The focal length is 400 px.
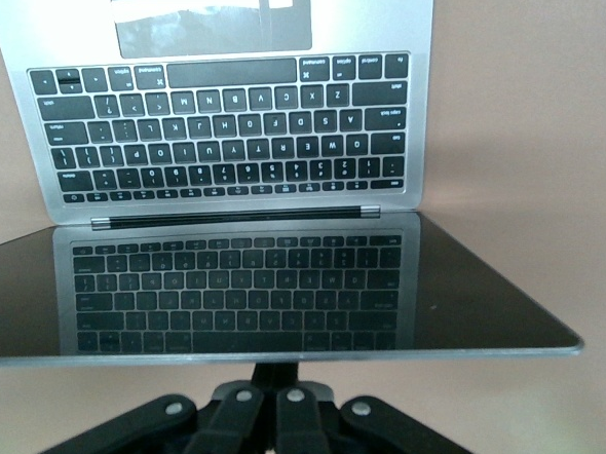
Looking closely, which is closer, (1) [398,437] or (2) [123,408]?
(1) [398,437]

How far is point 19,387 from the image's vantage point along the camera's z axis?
39.6 centimetres

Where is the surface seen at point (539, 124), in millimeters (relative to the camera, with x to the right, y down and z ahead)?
(186, -80, 307)

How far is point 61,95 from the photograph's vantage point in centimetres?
29.1

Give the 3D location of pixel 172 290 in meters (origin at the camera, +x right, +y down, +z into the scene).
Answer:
(-0.065, 0.031, 0.197)

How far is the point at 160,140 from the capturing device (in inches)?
11.92

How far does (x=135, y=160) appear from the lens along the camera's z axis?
0.308 meters

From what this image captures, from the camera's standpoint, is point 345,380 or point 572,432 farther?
point 572,432

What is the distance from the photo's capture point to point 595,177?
1.057 ft

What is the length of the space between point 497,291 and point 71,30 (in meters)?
0.314

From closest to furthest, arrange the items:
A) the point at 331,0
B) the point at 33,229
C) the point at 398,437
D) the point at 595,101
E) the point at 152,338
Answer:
the point at 398,437, the point at 152,338, the point at 331,0, the point at 595,101, the point at 33,229

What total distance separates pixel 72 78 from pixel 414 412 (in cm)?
43.0

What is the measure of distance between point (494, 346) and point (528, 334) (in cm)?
1.5

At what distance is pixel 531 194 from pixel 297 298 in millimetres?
252

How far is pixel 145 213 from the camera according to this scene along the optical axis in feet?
1.065

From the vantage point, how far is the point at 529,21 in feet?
0.920

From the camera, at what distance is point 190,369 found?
0.387 meters

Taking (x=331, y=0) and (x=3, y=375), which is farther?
(x=3, y=375)

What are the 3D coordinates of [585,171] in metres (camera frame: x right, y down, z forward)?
(0.233, -0.046, 0.320)

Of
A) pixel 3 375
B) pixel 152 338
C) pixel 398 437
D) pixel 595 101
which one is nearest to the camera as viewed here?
pixel 398 437

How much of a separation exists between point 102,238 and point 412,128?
0.249 m

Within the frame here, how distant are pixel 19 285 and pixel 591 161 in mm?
406

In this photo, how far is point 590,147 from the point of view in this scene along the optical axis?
1.028 ft
